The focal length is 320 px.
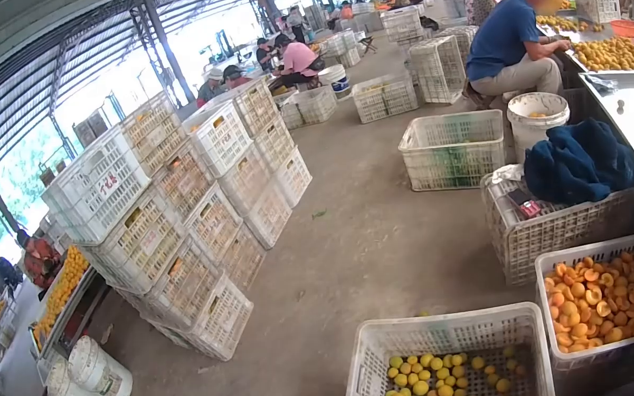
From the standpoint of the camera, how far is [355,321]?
1.225 m

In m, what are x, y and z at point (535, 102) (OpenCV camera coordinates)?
(1.061, -0.495, 1.290)

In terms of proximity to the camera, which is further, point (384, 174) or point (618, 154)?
point (384, 174)

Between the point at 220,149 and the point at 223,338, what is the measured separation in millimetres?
899

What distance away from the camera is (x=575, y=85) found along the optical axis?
57.23 inches

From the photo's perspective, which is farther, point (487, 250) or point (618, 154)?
point (487, 250)

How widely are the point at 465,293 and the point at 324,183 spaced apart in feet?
4.168

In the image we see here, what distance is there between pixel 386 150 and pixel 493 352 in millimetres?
1461

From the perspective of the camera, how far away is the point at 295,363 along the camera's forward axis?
3.927 ft

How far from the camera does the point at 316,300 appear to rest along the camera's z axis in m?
1.419

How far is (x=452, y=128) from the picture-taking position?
1667 mm

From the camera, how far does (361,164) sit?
210.0cm

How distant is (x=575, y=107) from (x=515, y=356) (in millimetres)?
1462

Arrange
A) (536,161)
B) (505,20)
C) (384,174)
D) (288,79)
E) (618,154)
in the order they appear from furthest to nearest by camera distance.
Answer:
(288,79) → (384,174) → (505,20) → (536,161) → (618,154)

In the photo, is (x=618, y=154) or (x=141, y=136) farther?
(x=141, y=136)

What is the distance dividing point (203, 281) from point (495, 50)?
73.77 inches

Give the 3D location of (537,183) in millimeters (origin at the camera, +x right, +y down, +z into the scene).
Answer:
(677, -49, 834)

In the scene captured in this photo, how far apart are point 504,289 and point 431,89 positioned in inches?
71.03

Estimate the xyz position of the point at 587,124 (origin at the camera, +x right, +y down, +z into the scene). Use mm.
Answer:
(829, -243, 734)

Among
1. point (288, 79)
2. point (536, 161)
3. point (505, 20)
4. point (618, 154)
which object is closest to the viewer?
point (618, 154)

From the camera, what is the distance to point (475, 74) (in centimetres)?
152.5

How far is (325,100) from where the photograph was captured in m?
2.995

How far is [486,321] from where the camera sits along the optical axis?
751 mm
